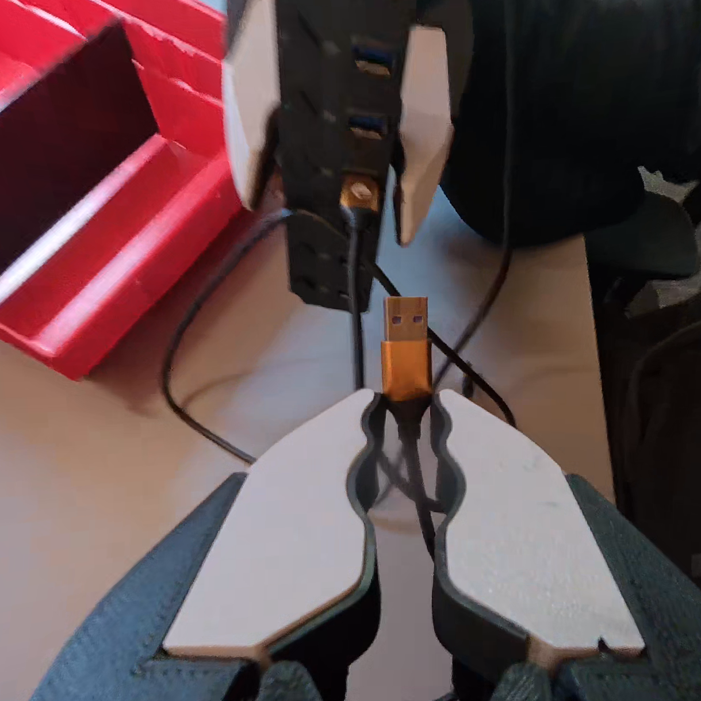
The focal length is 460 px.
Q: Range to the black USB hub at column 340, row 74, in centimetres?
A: 18.6 centimetres.
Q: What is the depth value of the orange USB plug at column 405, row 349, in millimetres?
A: 136 millimetres.
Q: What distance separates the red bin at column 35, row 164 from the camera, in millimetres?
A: 335 millimetres.
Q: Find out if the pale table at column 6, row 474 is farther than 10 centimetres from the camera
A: Yes.
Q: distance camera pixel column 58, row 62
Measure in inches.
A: 12.7 inches.
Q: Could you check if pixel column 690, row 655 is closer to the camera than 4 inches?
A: Yes.
